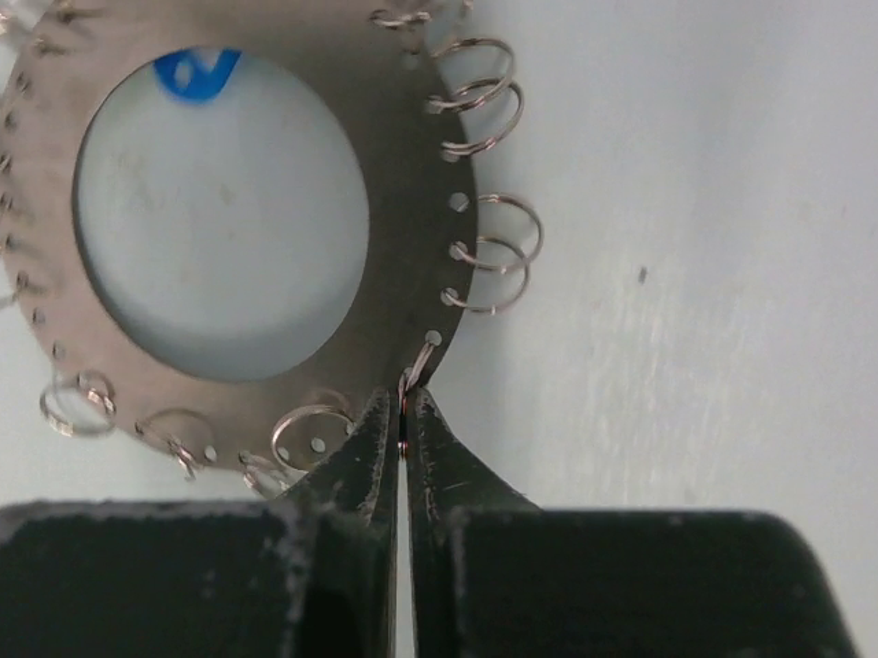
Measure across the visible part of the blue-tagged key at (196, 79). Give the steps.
True size ≈ 1.3 cm
Endpoints: (196, 50), (196, 103)
Size in pixels = 103 − 50 = 53 px
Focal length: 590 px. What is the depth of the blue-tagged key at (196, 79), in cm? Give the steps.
Distance = focal length × true size ÷ size in pixels = 590 × 1.3 ÷ 53 = 14.5 cm
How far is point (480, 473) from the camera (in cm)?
9.0
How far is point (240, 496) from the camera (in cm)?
18.3
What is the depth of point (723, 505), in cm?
16.1
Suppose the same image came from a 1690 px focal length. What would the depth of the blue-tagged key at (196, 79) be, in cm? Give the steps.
Distance = focal length × true size ÷ size in pixels = 1690 × 1.3 ÷ 53 = 41.5 cm
